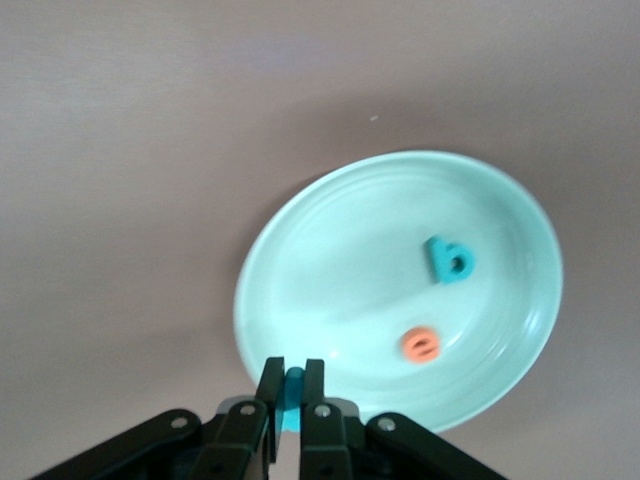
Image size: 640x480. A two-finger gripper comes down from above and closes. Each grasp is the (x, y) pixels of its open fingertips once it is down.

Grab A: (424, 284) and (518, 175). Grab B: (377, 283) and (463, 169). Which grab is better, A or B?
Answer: A

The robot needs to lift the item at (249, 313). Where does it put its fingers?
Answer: [[419, 283], [548, 215]]

